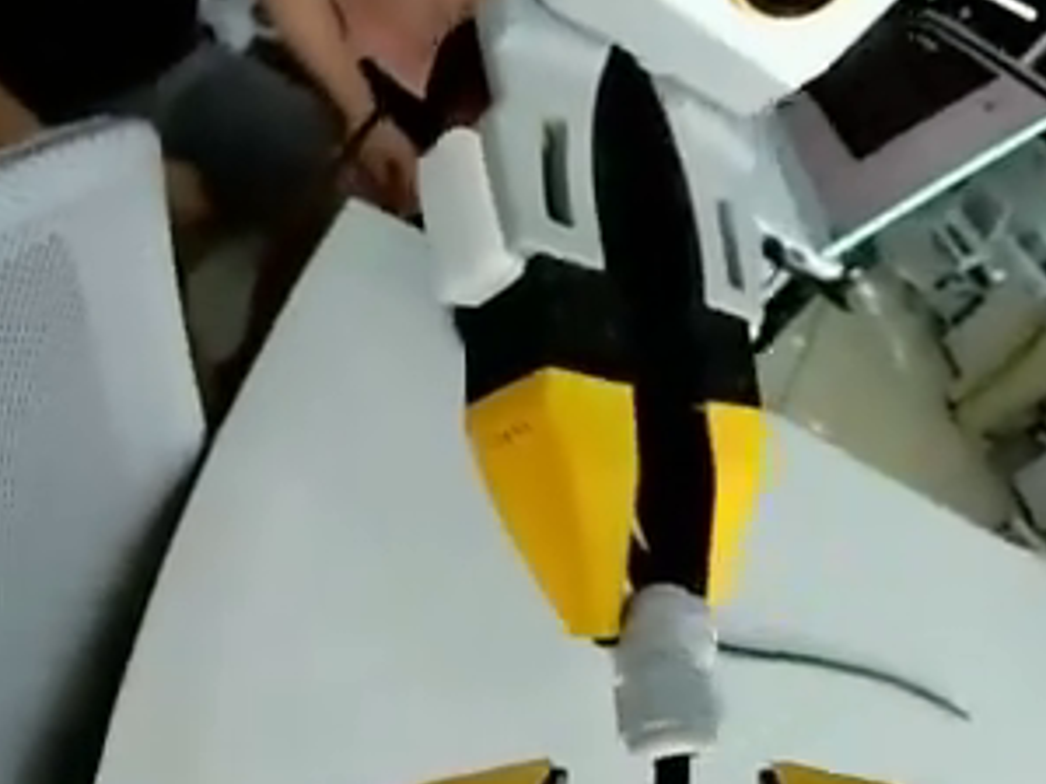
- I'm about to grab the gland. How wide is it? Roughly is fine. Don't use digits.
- Two centimetres
